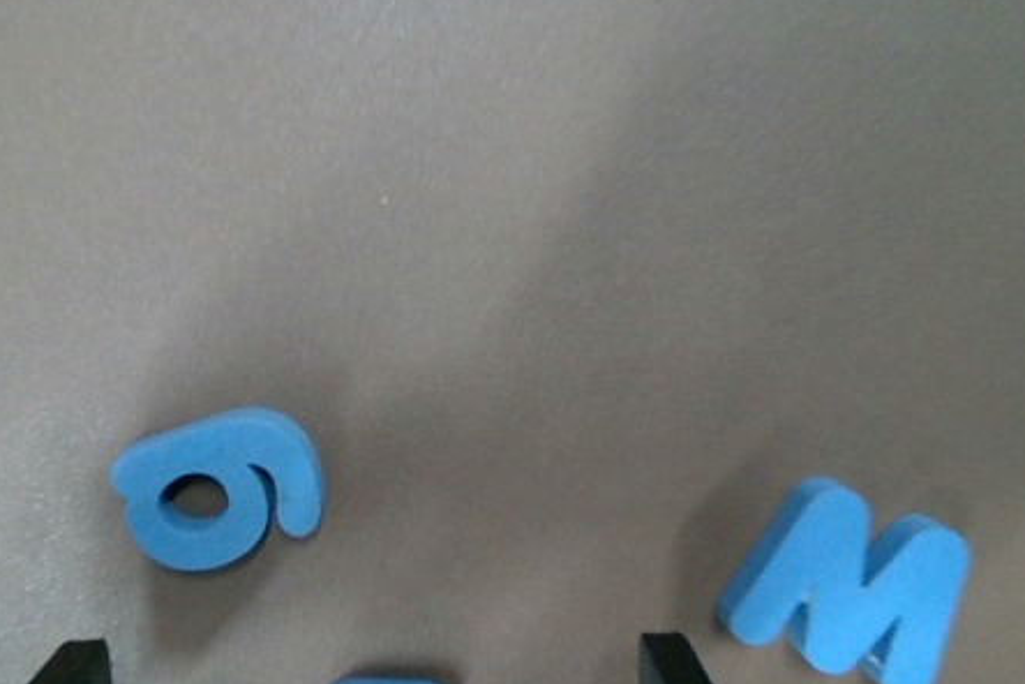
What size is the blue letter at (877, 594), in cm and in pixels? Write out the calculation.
Actual size ≈ 3.6 cm
Opposite edges: (756, 549), (949, 621)
Apparent size = √((949 − 756)² + (621 − 549)²) = 206 px
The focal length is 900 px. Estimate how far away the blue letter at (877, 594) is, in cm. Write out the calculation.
Distance from the camera = focal length × actual size ÷ apparent size = 900 × 3.6 ÷ 206 = 15.7 cm
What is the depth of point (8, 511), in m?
0.156
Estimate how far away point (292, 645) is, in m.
0.160
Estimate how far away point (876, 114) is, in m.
0.150
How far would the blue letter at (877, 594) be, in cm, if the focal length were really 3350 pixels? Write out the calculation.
Distance from the camera = focal length × actual size ÷ apparent size = 3350 × 3.6 ÷ 206 = 58.5 cm
